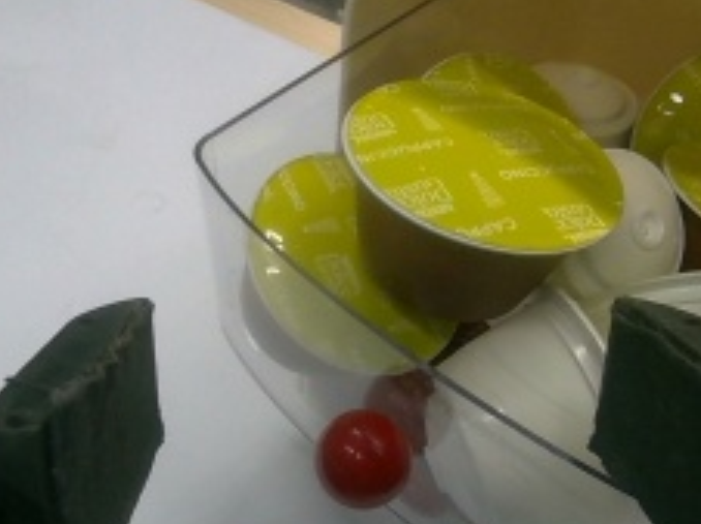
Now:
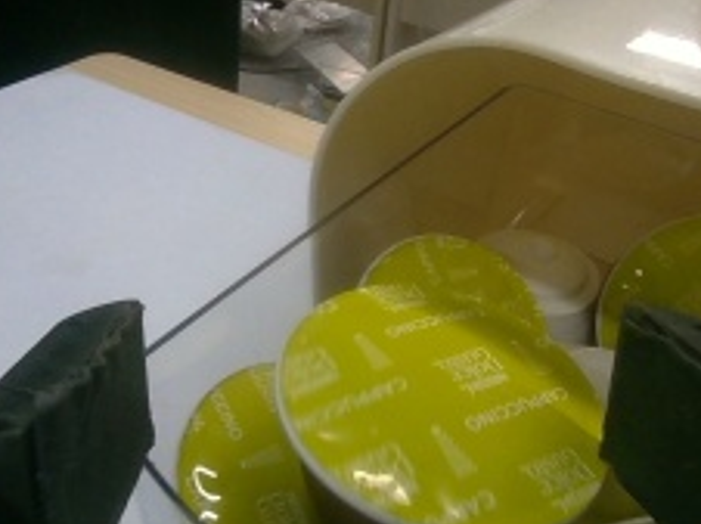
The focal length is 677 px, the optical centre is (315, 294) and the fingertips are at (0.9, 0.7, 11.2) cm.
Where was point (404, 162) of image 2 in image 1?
out of view
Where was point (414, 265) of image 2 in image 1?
[462, 73]
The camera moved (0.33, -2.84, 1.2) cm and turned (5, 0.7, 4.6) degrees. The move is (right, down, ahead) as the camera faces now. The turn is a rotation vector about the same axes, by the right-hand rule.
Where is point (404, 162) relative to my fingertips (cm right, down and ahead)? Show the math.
In image 1: out of view, so can't triangulate
Depth by eye ≈ 16.8 cm
Right of the camera = (x − centre x) × depth / focal length = (404 − 315) × 16.8 / 677 = 2.2 cm
Down from the camera = (y − centre y) × depth / focal length = (162 − 294) × 16.8 / 677 = -3.3 cm
Offset = (right, down, depth) − fingertips = (2.2, -3.3, 16.8) − (0.9, 0.7, 11.2) = (1.3, -4.0, 5.6) cm
Is that point where the fingertips would close? no
